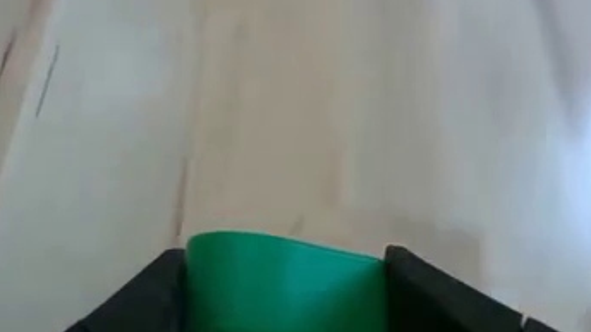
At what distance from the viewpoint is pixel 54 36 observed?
15.6cm

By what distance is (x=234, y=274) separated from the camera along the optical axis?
0.292 ft

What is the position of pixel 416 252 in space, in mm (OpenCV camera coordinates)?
(33, 24, 158)

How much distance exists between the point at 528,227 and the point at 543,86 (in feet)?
0.201

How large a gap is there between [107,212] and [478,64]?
0.456 ft

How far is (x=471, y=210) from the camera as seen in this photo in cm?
17.2

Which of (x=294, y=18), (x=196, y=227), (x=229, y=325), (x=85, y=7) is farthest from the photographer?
(x=294, y=18)

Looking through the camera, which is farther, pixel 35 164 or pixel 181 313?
pixel 35 164

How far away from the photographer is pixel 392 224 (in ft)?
0.526

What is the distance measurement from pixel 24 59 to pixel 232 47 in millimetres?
61

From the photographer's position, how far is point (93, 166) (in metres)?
0.141

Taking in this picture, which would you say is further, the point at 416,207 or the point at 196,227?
the point at 416,207

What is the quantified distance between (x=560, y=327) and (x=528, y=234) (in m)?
0.028

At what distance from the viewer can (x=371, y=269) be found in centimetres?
10.0

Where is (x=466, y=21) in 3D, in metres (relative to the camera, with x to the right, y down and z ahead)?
(0.062, -0.053, 0.215)

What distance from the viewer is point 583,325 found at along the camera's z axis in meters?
0.163

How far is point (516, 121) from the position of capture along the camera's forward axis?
0.197m

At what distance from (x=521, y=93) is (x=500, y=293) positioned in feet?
0.255

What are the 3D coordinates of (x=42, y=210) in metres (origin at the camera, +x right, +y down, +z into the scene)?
(-0.062, 0.011, 0.131)

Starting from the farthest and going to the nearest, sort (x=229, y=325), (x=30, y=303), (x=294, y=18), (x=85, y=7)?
1. (x=294, y=18)
2. (x=85, y=7)
3. (x=30, y=303)
4. (x=229, y=325)

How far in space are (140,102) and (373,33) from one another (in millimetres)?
86

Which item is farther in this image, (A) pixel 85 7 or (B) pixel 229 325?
(A) pixel 85 7

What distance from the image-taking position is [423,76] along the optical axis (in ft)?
0.636
